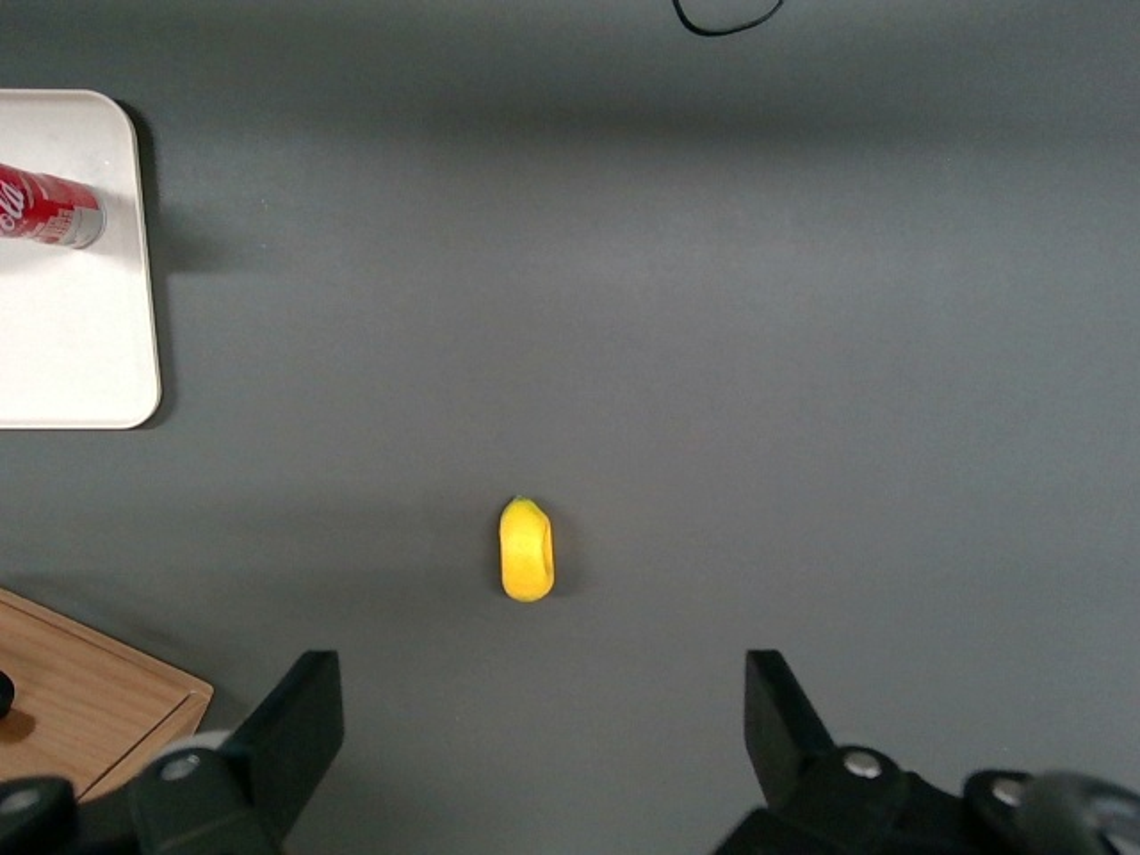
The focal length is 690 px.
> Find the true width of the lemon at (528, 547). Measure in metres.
0.05 metres
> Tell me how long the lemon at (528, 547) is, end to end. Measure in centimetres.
9 centimetres
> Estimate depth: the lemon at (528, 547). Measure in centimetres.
55 centimetres
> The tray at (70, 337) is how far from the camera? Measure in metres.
0.57 metres
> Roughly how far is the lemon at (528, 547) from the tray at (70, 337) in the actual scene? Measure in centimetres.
42 centimetres
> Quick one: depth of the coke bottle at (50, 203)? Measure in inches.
19 inches
